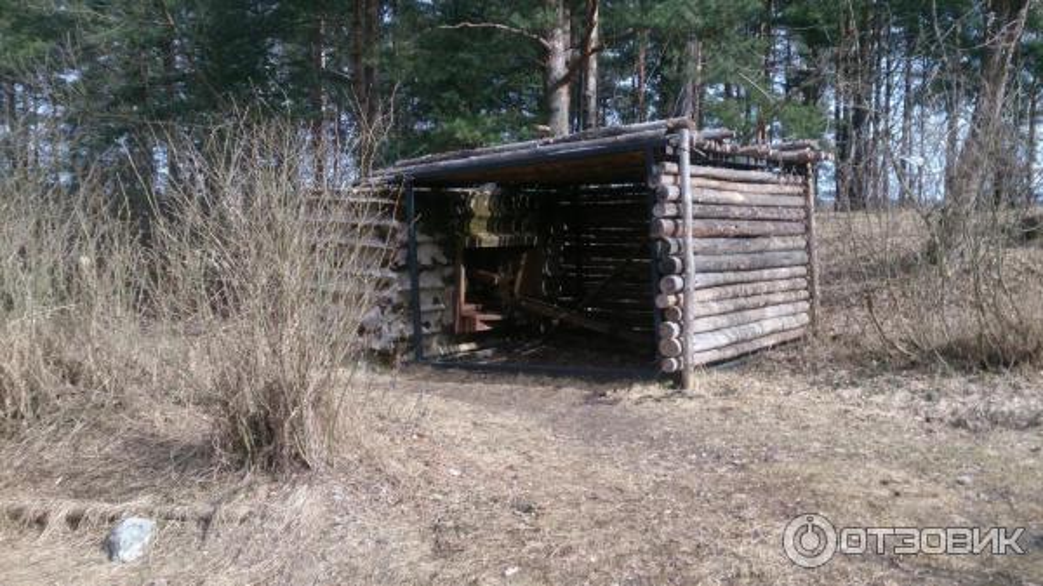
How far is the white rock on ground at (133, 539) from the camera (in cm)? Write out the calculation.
Opposite edges: (106, 539), (152, 539)
Real span ≈ 25.5 cm
Apparent span = 152 − 106 = 46 px
Focal length ≈ 860 px
Depth = focal length × real span ÷ apparent span = 860 × 25.5 ÷ 46 = 476.7 cm
